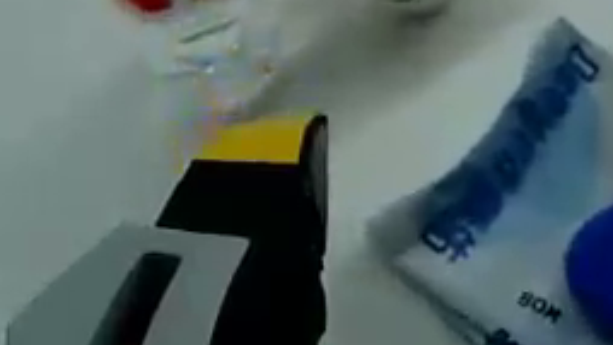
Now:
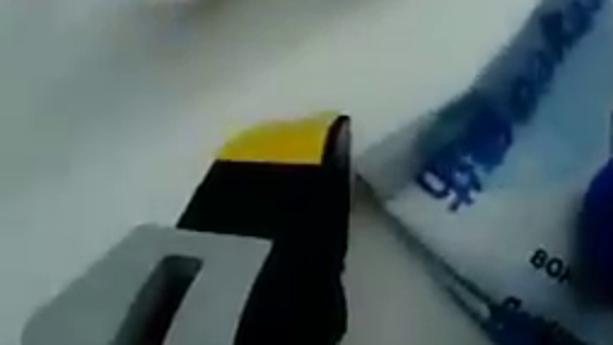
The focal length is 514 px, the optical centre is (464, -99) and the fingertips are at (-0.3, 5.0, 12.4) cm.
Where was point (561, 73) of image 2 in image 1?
[542, 149]
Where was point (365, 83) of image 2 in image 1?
[380, 170]
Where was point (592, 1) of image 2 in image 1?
[567, 86]
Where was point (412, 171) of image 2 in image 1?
[417, 231]
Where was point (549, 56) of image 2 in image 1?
[528, 135]
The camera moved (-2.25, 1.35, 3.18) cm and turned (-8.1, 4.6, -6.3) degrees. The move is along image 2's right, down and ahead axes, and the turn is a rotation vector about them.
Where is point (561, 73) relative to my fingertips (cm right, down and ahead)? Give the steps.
In image 1: (542, 149)
Lens distortion: large, but it mostly cancels out here
Without the rotation = (542, 149) rotated by (8.1, -4.6, 6.3) degrees = (475, 68)
Parallax in x = 475 - 561 = -86 px
Pixels from centre = 475 - 464 = 11 px
Depth = (focal length * move right - pixels from centre * move ahead) / parallax = (514 * (-2.25) - 11 * 3.18) / (-86) = (-1156.5 - 34.98) / (-86) = -1191.48 / (-86) = 13.9 cm
Right of the camera ≈ 2.8 cm
Down from the camera ≈ 4.9 cm
Offset = (right, down, depth) - fingertips = (2.8, 4.9, 13.9) - (-0.3, 5.0, 12.4) = (3.1, -0.1, 1.5) cm
Between the fingers? no
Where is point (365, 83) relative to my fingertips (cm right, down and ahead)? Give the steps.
In image 1: (380, 170)
Lens distortion: too large to triangulate
Depth ≈ 13.7 cm
Right of the camera ≈ -2.8 cm
Down from the camera ≈ 5.1 cm
Offset = (right, down, depth) - fingertips = (-2.8, 5.1, 13.7) - (-0.3, 5.0, 12.4) = (-2.5, 0.1, 1.3) cm
Between the fingers? maybe
